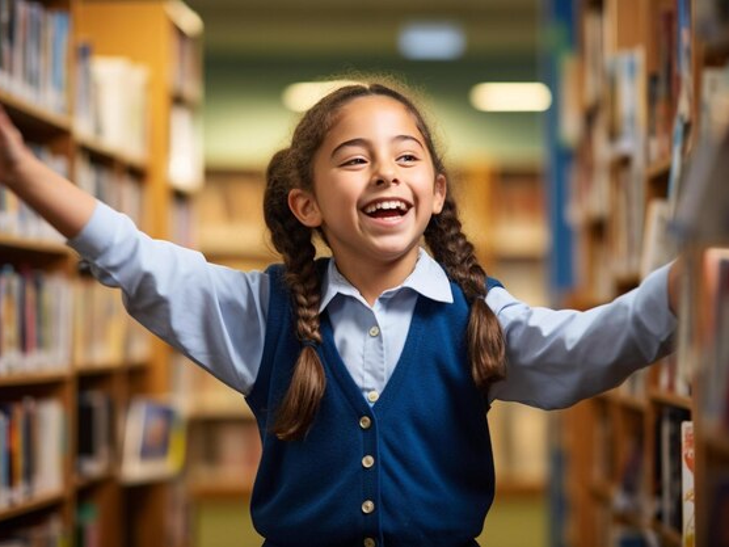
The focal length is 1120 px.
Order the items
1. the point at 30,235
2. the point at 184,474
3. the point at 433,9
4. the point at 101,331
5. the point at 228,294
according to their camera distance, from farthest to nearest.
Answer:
1. the point at 433,9
2. the point at 184,474
3. the point at 101,331
4. the point at 30,235
5. the point at 228,294

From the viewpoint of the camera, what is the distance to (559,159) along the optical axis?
617 centimetres

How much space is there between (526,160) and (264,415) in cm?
648

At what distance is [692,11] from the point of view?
214 cm

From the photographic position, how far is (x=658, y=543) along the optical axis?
2857 millimetres

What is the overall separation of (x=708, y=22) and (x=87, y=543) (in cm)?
344

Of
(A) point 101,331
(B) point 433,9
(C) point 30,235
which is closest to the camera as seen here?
(C) point 30,235

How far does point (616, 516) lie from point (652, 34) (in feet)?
5.12

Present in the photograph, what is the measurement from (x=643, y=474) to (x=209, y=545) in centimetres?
403

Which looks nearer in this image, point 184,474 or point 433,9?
point 184,474

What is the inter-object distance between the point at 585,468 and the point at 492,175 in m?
3.78

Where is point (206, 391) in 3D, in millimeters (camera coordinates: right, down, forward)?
(-1055, 788, 7521)

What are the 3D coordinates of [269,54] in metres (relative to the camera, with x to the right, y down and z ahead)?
(-0.69, -1.58, 8.12)

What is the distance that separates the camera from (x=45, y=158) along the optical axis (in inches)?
143

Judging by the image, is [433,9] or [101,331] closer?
[101,331]

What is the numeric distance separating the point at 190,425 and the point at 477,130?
10.4 ft

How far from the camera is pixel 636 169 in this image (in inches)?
131

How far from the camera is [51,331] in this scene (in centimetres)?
365

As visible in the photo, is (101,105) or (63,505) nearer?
(63,505)

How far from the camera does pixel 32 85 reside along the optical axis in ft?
11.2

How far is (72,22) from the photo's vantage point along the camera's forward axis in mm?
3748

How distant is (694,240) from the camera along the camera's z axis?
1.28 metres

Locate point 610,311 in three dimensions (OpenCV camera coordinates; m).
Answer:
(0.37, 0.06, 1.67)
